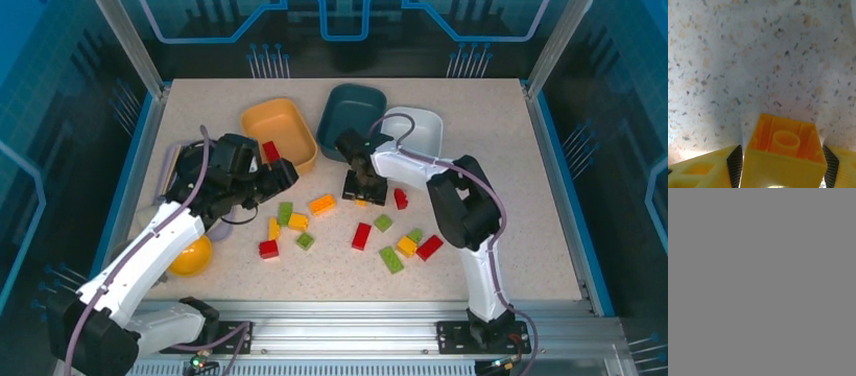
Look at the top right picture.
What is the distance between the camera and the yellow lego located at column 785, row 141, in m?
Answer: 0.076 m
image from the wrist: is it up or down to get on the yellow lego located at column 785, row 141
Answer: up
